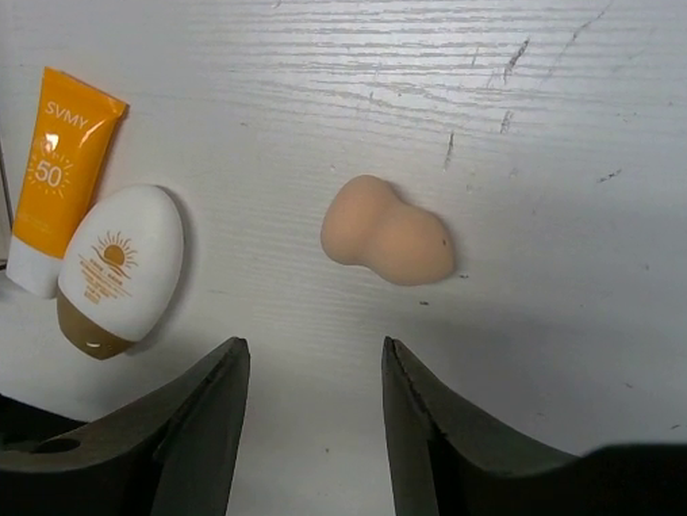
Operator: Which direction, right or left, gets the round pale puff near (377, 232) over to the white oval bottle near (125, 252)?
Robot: Left
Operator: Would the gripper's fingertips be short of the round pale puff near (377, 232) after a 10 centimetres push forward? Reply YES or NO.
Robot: NO
